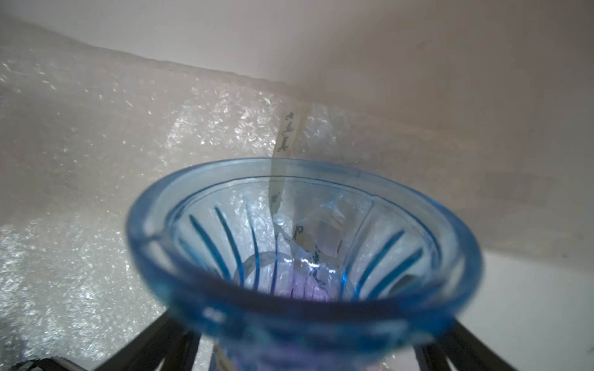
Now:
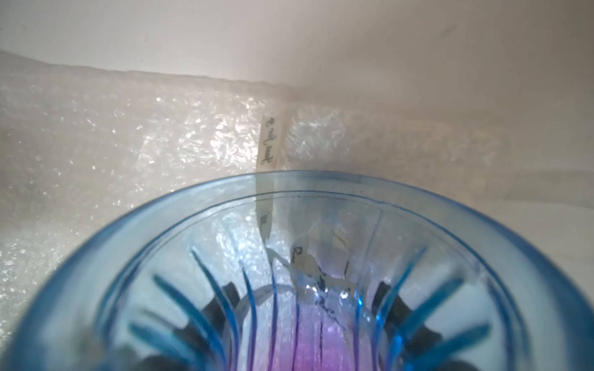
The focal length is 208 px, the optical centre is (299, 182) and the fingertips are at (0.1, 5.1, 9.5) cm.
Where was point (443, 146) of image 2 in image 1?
[428, 149]
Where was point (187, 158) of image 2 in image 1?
[214, 141]
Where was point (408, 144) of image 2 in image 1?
[401, 145]
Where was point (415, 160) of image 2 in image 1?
[406, 158]
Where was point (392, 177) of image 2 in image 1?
[386, 175]
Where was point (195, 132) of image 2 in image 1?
[222, 119]
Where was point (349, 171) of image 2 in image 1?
[350, 166]
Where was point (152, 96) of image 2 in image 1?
[186, 85]
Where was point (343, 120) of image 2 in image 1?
[349, 119]
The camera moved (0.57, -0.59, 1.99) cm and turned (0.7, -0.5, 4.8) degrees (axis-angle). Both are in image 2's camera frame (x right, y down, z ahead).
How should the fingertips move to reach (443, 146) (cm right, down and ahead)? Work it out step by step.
In image 1: (428, 149)
Lens distortion: small
Corrected for the turn = (428, 149) rotated by (-0.7, 0.5, -4.8) degrees = (427, 141)
Shift in x = 427 - 443 = -16 px
Pixels from centre = 427 - 299 = 128 px
Depth = (focal length · move right - pixels from centre · move ahead) / shift = (208 · 0.57 - 128 · 1.99) / (-16) = (118.56 - 254.72) / (-16) = -136.16 / (-16) = 8.5 cm
Right of the camera = (x - centre x) · depth / focal length = (443 - 299) · 8.5 / 208 = 5.9 cm
Down from the camera = (y - centre y) · depth / focal length = (146 - 182) · 8.5 / 208 = -1.5 cm
From the fingertips = (right, down, depth) - fingertips = (5.9, -1.5, 8.5) - (0.1, 5.1, 9.5) = (5.8, -6.6, -1.0) cm
Is that point where the fingertips would close? no
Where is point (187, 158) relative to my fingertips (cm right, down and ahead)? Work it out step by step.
In image 1: (214, 141)
Lens distortion: small
Corrected for the turn = (214, 141) rotated by (-0.7, 0.5, -4.8) degrees = (213, 151)
Shift in x = 213 - 187 = 26 px
Pixels from centre = 213 - 299 = -86 px
Depth = (focal length · move right - pixels from centre · move ahead) / shift = (208 · 0.57 - (-86) · 1.99) / 26 = (118.56 - (-171.14)) / 26 = 289.7 / 26 = 11.1 cm
Right of the camera = (x - centre x) · depth / focal length = (187 - 299) · 11.1 / 208 = -6.0 cm
Down from the camera = (y - centre y) · depth / focal length = (158 - 182) · 11.1 / 208 = -1.3 cm
From the fingertips = (right, down, depth) - fingertips = (-6.0, -1.3, 11.1) - (0.1, 5.1, 9.5) = (-6.1, -6.4, 1.6) cm
Is that point where the fingertips would close? no
